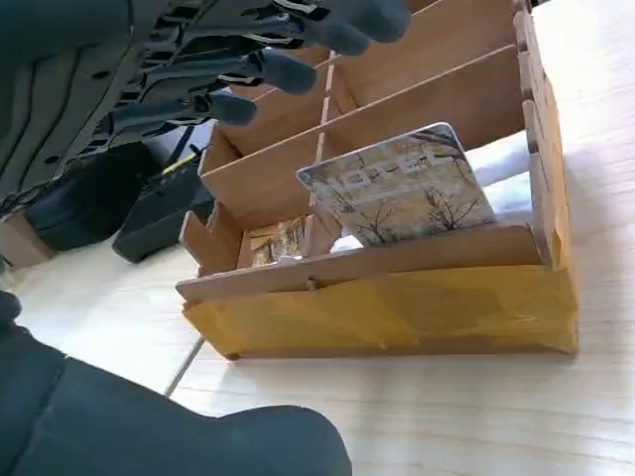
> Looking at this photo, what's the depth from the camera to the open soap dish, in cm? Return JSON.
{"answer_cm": null}
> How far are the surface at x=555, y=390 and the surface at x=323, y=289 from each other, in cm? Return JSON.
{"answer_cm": 9.5}
